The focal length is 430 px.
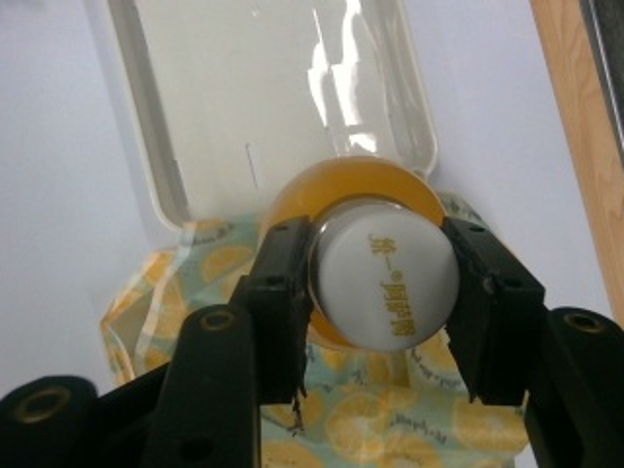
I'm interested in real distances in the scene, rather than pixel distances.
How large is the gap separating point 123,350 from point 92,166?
13.3 centimetres

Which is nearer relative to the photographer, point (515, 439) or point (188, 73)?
point (515, 439)

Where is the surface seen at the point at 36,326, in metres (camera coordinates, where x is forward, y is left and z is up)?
(0.304, 0.192, -0.065)

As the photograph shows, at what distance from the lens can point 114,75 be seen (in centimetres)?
31.4

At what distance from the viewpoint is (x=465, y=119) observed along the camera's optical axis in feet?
1.170

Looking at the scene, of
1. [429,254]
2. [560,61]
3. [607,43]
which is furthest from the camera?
[607,43]

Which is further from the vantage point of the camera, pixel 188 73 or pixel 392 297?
pixel 188 73

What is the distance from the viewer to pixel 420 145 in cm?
33.0

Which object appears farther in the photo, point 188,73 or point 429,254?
point 188,73

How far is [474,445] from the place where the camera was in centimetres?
25.8

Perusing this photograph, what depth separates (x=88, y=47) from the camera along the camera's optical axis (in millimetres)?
311

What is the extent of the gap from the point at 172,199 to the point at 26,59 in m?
0.139

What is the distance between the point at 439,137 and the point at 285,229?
0.940 ft

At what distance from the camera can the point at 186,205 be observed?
1.041 ft

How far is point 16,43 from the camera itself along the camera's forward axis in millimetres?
303

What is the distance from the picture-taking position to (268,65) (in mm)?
328

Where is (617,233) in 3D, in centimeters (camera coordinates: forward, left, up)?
(40.3, -30.3, 0.1)

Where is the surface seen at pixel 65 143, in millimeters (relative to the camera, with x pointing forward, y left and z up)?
(308, 175, 64)

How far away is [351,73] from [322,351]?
0.730ft

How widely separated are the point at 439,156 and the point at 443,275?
28.6cm

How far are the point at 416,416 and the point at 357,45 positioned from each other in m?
0.279

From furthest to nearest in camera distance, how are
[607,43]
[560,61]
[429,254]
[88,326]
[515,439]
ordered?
[607,43] > [560,61] > [88,326] > [515,439] > [429,254]

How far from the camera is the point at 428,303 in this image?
88 millimetres
